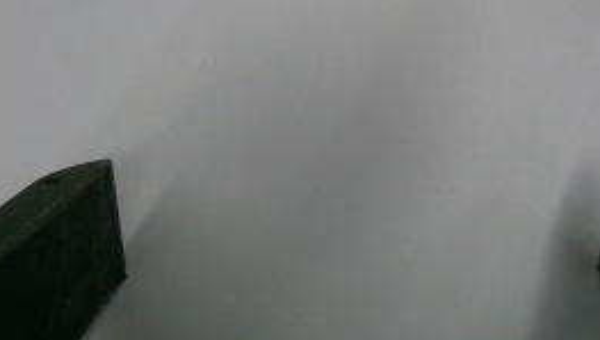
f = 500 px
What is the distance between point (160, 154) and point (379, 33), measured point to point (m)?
Roughly 0.06m
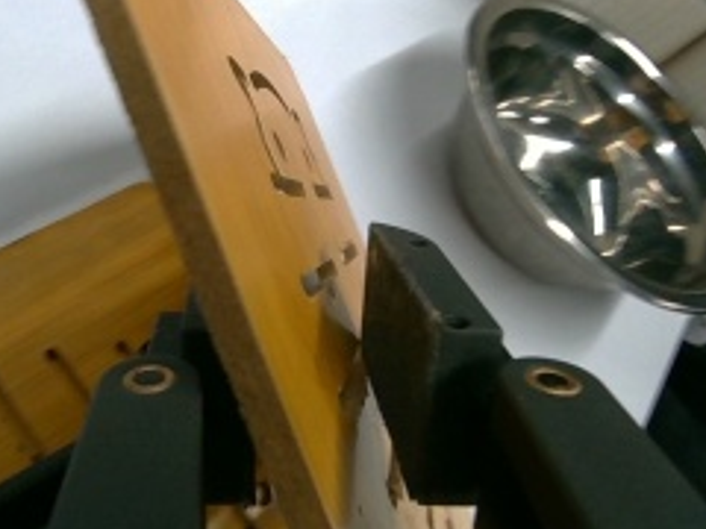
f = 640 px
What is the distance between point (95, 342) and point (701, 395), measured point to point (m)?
Roughly 0.39m
